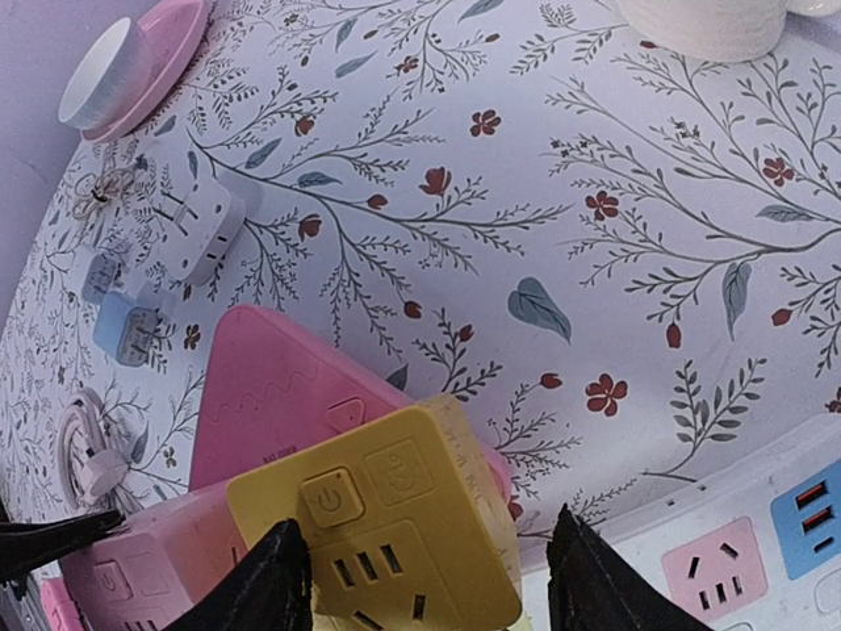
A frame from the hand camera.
estimated depth of the white power strip @ (x=743, y=546) = 109 millimetres
jaw tips to the cream mug @ (x=704, y=29) forward along the tool axis = 131 millimetres
fingertip move to the white adapter @ (x=205, y=224) (L/R, U/D, F/B) = 134 millimetres left / 30 millimetres up / 188 millimetres forward
lateral correction for the cream mug @ (x=704, y=29) = 132 millimetres right
jaw alignment to the white power strip @ (x=743, y=546) = 106 millimetres right / 30 millimetres down
